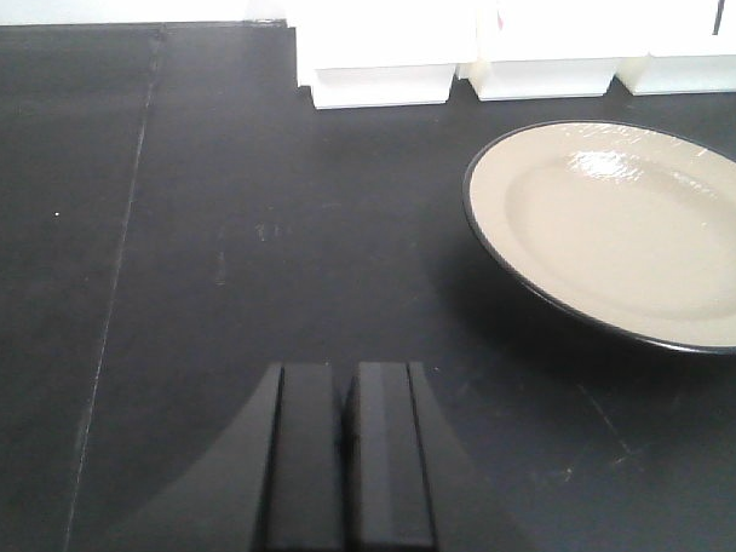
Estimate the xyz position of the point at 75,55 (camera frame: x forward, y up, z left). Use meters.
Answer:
(0.612, 0.231, 0.305)

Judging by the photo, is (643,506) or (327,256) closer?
(643,506)

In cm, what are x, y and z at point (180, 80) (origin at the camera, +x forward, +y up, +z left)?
(58.5, 19.4, 18.6)

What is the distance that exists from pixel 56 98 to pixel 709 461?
0.58 metres

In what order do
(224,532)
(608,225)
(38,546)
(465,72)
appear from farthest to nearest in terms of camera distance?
(465,72)
(608,225)
(38,546)
(224,532)

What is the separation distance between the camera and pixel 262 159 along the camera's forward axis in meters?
0.50

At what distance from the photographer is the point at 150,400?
333 millimetres

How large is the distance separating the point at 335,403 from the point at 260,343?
264 millimetres

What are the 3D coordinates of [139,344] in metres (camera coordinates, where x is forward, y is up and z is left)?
(0.359, -0.041, 0.137)

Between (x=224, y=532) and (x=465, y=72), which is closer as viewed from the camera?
(x=224, y=532)

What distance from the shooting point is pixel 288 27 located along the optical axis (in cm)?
68.8

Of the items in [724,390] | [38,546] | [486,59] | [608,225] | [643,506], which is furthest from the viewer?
[486,59]

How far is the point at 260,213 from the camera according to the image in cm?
44.9

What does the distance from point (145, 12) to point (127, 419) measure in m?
0.52

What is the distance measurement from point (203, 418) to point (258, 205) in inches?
7.25

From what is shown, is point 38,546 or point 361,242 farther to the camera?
point 361,242

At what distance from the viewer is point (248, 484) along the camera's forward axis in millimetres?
81

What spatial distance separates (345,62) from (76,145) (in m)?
0.24

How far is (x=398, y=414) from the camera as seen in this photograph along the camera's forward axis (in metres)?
0.10

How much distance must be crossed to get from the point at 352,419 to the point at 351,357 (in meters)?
0.26

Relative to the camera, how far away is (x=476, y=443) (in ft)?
1.07

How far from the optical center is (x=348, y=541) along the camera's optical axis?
0.08 metres

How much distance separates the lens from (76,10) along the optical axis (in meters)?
0.65
